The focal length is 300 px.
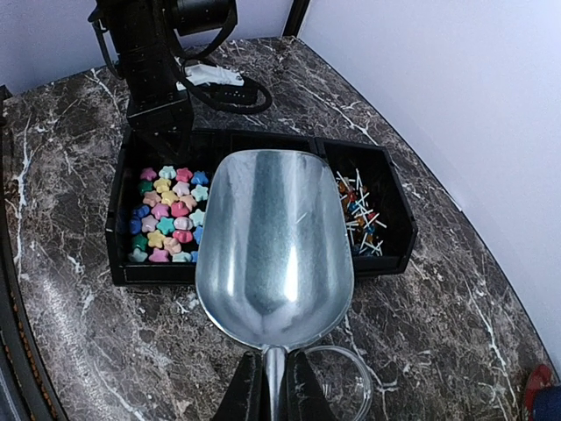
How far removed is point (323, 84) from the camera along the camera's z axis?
0.61 m

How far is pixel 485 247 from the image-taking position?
49.5cm

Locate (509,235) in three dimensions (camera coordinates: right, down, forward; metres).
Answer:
(0.475, 0.049, 0.469)

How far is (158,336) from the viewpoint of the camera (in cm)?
28.9

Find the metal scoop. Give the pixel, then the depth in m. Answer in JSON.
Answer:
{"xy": [273, 246], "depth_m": 0.125}

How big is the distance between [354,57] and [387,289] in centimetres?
53.7

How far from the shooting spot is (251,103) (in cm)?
32.5

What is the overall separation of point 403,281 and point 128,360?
1.237 feet

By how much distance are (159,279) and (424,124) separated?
573mm

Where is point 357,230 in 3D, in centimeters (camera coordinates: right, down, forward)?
(11.6, 2.6, 39.7)

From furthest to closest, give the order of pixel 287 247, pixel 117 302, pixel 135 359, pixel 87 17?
1. pixel 87 17
2. pixel 117 302
3. pixel 135 359
4. pixel 287 247

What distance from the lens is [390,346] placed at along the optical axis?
1.142 ft

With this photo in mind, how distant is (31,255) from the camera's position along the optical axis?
11.20 inches

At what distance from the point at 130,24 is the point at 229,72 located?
125mm

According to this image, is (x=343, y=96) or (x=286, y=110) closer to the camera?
(x=286, y=110)

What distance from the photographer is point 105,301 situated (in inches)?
11.44

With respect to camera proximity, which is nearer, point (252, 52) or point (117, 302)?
point (117, 302)

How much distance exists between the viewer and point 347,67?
0.66 m

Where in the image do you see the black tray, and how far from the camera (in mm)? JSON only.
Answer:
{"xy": [120, 263], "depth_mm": 271}
